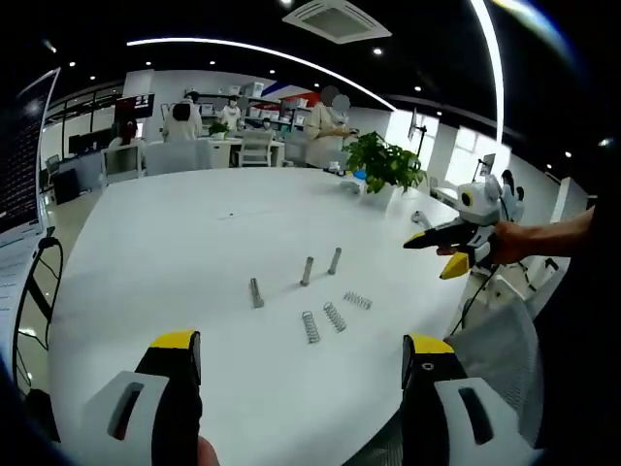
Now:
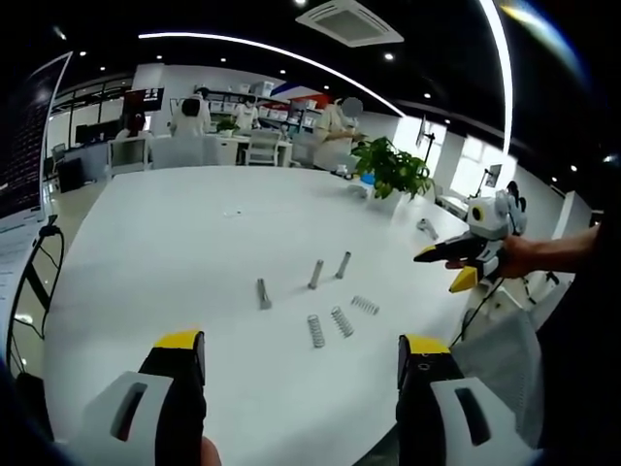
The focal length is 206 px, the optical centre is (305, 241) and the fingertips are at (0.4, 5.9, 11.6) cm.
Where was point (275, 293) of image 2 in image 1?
[268, 292]
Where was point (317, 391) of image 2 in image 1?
[312, 387]
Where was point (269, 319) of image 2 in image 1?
[263, 318]
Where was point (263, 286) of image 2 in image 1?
[256, 286]
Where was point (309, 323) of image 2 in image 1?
[303, 320]
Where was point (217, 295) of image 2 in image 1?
[212, 297]
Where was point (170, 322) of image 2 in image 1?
[166, 325]
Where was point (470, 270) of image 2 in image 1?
[461, 256]
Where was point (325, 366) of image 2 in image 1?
[320, 363]
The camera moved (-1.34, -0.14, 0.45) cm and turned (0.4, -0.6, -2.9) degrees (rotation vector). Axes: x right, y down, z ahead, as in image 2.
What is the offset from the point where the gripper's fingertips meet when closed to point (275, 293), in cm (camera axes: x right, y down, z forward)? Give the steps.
In image 1: (268, 292)
Lens distortion: small
Without the rotation = (268, 292) rotated by (-0.4, 0.6, 2.9) degrees = (268, 292)
Shift in x = 268 - 275 = -7 px, too small to triangulate
Depth by eye: about 33.6 cm
Right of the camera: about -5.0 cm
Down from the camera: about 8.7 cm
Offset = (right, down, depth) - fingertips = (-5.0, 8.7, 33.6) - (0.4, 5.9, 11.6) = (-5.4, 2.8, 22.0) cm
If I closed now, would that point be between the fingertips? no
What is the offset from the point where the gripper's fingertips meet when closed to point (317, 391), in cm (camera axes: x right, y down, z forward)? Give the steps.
In image 1: (312, 387)
Lens distortion: too large to triangulate
Depth by eye: about 20.2 cm
Right of the camera: about 1.5 cm
Down from the camera: about 18.3 cm
Offset = (right, down, depth) - fingertips = (1.5, 18.3, 20.2) - (0.4, 5.9, 11.6) = (1.1, 12.4, 8.6) cm
If I closed now, would that point be between the fingertips? no
